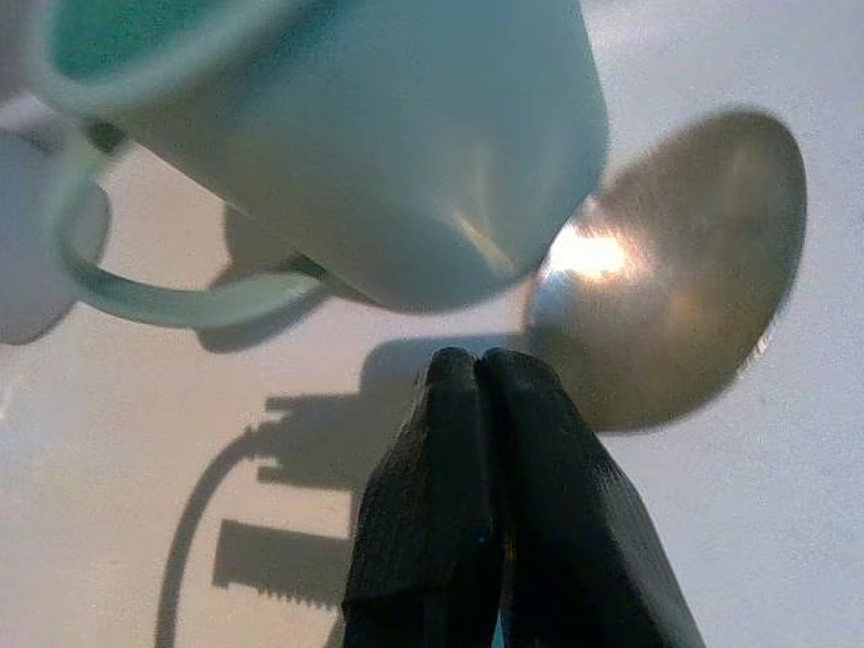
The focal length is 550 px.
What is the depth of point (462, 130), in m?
0.087
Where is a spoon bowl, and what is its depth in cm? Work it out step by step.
Position in the image: (675, 270)
Edges: (606, 191), (758, 347)
Size in the image = √((758 − 606)² + (347 − 191)²) = 218 px
Physical size ≈ 4.4 cm
Depth = focal length × physical size ÷ size in the image = 550 × 4.4 ÷ 218 = 11.1 cm
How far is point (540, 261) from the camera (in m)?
0.122
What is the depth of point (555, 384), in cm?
9.2
